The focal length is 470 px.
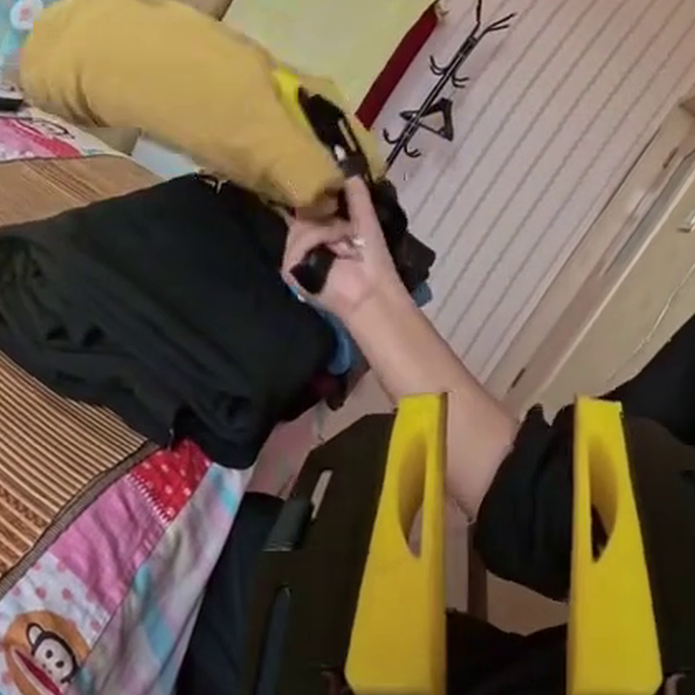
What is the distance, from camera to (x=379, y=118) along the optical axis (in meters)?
2.435

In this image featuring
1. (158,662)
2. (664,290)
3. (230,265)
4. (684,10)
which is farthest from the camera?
(684,10)

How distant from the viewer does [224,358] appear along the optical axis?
484mm

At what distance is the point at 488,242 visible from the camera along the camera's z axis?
8.275 ft

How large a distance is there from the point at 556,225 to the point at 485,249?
0.427 m

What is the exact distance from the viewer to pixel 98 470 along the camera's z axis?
1.352 feet

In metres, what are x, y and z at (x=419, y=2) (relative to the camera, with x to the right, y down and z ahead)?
(0.205, -1.691, 1.982)

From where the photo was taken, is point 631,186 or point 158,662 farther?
point 631,186

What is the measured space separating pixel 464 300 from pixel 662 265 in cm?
142.1

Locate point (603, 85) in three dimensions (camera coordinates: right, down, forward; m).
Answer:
(1.291, -1.543, 2.155)

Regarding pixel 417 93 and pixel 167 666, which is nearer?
pixel 167 666

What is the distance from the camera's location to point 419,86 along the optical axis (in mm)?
2337

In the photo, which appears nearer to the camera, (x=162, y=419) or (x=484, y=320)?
(x=162, y=419)

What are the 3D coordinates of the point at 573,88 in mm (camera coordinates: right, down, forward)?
(1125, -1497, 2204)

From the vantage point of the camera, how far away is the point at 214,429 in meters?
0.485

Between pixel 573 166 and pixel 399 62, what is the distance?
1.099 meters

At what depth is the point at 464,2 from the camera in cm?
221.2

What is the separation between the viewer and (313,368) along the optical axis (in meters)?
0.564

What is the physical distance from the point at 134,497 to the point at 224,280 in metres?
0.240

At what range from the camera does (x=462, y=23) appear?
224.5 cm

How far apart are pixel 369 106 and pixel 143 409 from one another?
2222 mm

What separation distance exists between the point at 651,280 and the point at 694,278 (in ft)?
0.901

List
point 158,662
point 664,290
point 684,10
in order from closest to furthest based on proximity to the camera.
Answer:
point 158,662 < point 664,290 < point 684,10
